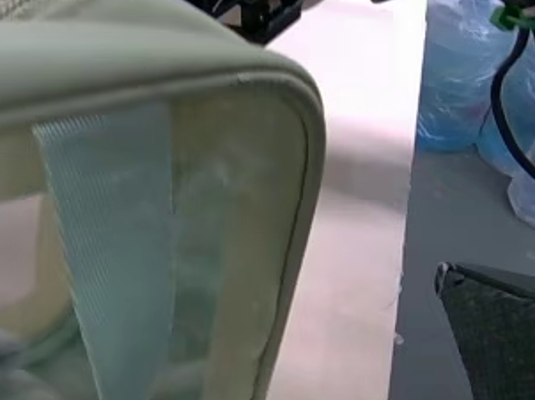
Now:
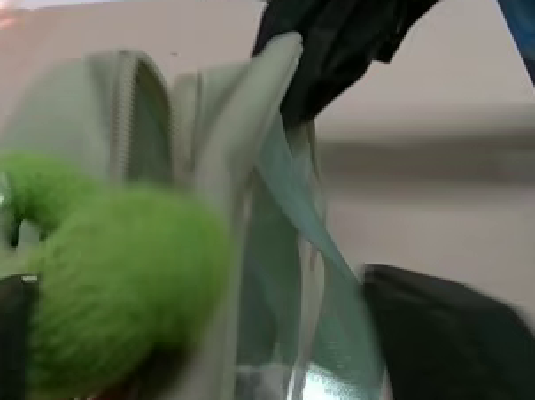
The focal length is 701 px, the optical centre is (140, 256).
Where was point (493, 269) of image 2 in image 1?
hidden
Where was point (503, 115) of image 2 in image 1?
[378, 130]
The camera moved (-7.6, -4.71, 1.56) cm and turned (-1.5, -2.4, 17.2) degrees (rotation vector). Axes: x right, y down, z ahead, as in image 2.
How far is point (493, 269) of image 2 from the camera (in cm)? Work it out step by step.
Same point in image 1: hidden, so can't triangulate
Depth ≈ 31.1 cm
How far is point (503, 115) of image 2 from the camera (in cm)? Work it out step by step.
Same point in image 1: (378, 130)
Lens distortion: small
Corrected for the turn = (378, 130) rotated by (1.5, 2.4, -17.2) degrees = (360, 39)
Disparity in x = 360 - 503 = -143 px
Pixels from centre = 360 - 140 = 220 px
Depth = (focal length * move right - pixels from centre * move ahead) / disparity = (701 * (-7.6) - 220 * 1.56) / (-143) = (-5327.6 - 343.2) / (-143) = -5670.8 / (-143) = 39.7 cm
